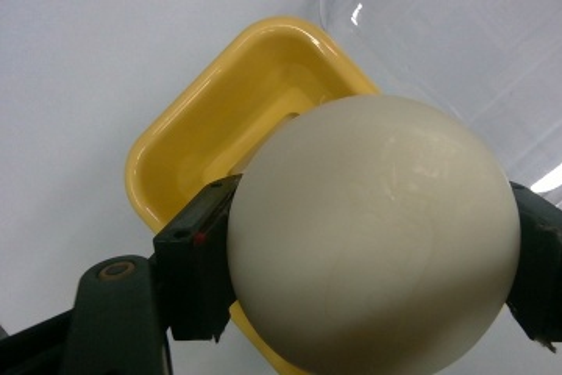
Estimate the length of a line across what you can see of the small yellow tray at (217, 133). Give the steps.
True span: about 8.9 cm
Edge pixels: (125, 178), (336, 45)
Span in the image = sqrt((336 - 125)^2 + (178 - 45)^2) = 249 px
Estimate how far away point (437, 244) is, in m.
0.068
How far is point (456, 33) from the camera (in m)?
0.144
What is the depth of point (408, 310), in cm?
7.0
